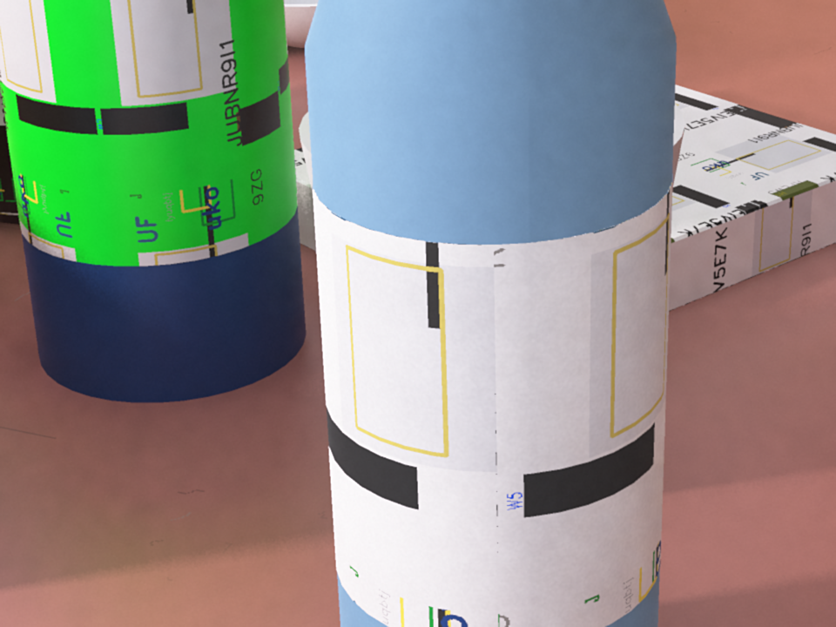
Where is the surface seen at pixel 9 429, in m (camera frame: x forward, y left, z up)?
(0.457, 0.107, -0.030)

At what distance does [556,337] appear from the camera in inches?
10.82

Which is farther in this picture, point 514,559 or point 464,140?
point 514,559

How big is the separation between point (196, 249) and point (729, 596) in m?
0.164

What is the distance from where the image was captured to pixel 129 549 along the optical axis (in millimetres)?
404

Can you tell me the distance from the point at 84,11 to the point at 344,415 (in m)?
0.169

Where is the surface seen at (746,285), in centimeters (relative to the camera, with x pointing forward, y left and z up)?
(52.3, -9.8, 0.8)

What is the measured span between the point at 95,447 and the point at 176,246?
55mm

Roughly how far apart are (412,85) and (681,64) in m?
0.476

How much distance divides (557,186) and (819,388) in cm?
22.0

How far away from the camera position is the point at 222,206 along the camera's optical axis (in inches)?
17.75

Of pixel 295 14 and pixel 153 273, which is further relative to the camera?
pixel 295 14

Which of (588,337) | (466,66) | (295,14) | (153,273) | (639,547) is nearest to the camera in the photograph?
(466,66)

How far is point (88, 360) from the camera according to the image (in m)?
0.467

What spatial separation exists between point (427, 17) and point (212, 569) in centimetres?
17.8

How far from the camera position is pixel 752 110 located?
1.955 ft

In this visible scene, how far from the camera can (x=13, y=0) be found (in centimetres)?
43.1

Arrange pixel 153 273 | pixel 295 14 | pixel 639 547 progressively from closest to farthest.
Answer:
pixel 639 547
pixel 153 273
pixel 295 14

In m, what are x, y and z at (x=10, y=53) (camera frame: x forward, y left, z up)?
(0.441, 0.103, 0.065)

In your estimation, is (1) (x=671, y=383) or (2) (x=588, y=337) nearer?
(2) (x=588, y=337)

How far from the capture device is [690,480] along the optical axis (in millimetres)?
423

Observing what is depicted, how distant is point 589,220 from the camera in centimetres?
26.9

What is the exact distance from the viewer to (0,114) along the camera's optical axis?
0.562 meters
